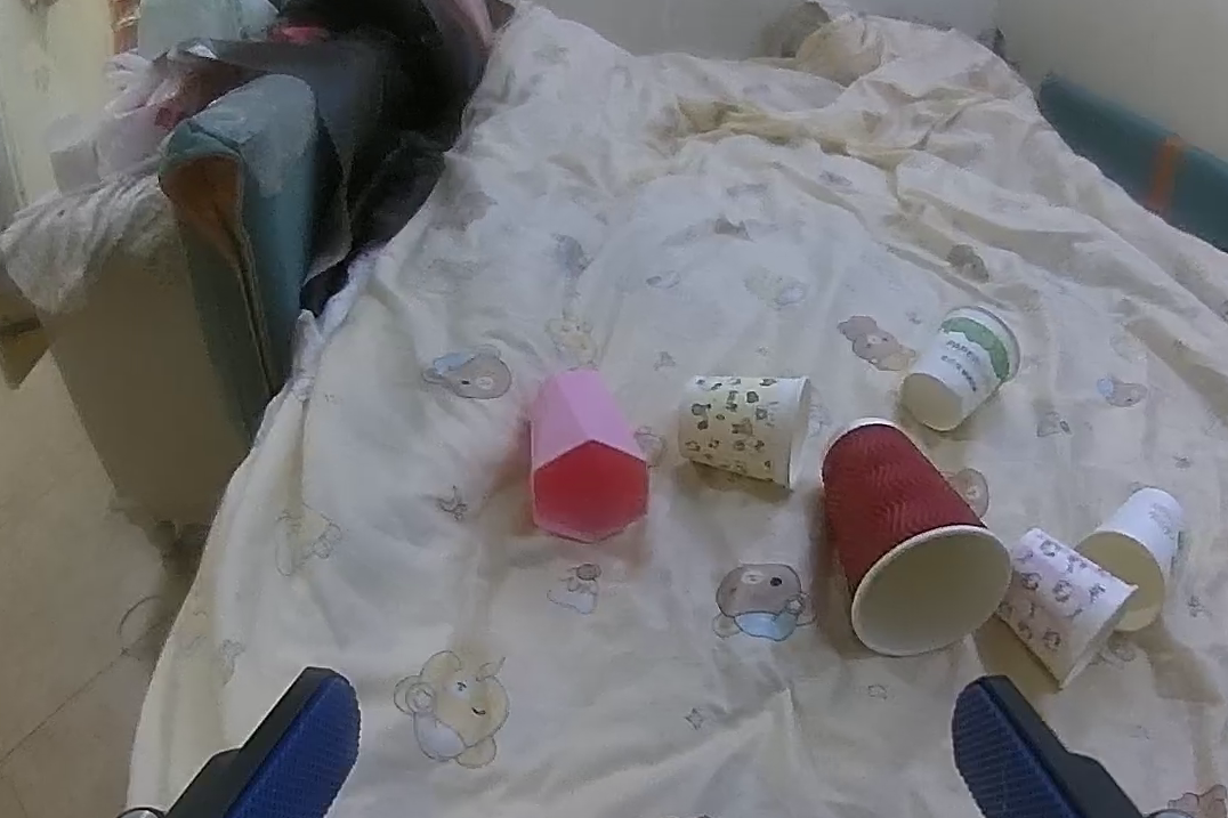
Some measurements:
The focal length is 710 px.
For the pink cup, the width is 5.8cm.
